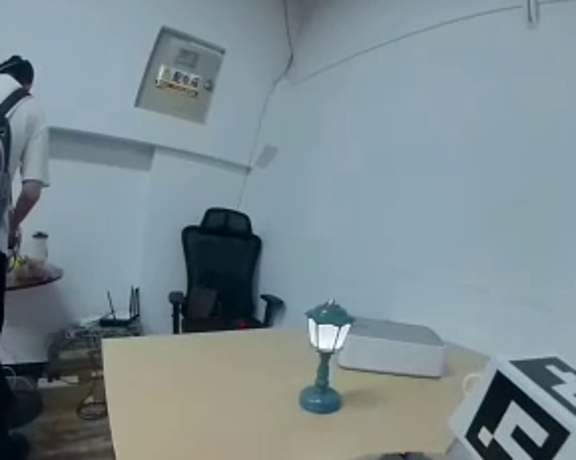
How far does the camera sit from the spot at 168,84 in metres? No need to be exact.
Answer: around 2.0 meters
Which one is closer to the lens, the spot at 477,174 or the spot at 311,182, in this image?
Answer: the spot at 477,174
Tell me how far into the scene the spot at 433,104 sits, measured from the camera. Use metres. No need to be exact.
Answer: around 1.2 meters
the camera and the spot at 325,106 less than 4.4 meters apart?
Answer: yes
The spot at 270,231 — depth in metres? No need to be exact.
Answer: around 2.1 meters
Between the spot at 158,257 and the spot at 477,174, how far is it in metres? No need to be exact.
Answer: around 1.9 meters
Quick sanity check: the spot at 158,257 more than 2.9 meters out from the camera?
Answer: no
The spot at 433,104 from the spot at 270,231, distance in metres? No need to be exact.
Answer: around 1.3 meters
